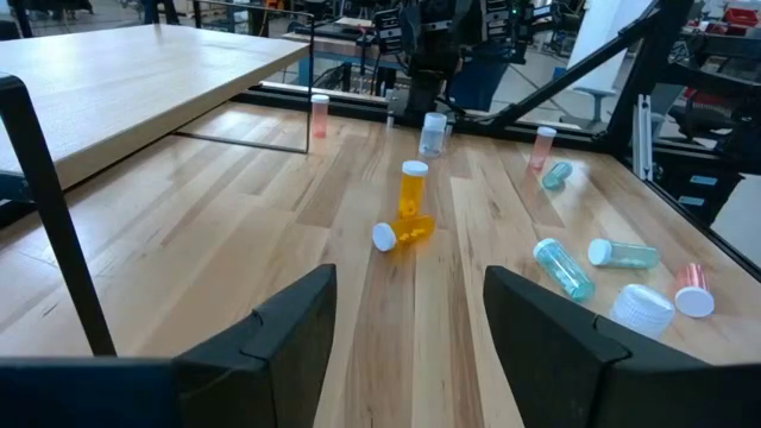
### How far left/right must the TCP travel to sit in line with the white cap @ (693, 299)? (Unit: centimeters) Number only. Positive means right.
26.3

### Up or down relative to the camera picture to get the arm pointing at the white cap @ (693, 299)?
down

### Please estimate how far the orange bottle @ (406, 231) lies ahead of the gripper tips along its pointing axis. (Unit: centimeters) Number only.
26.8

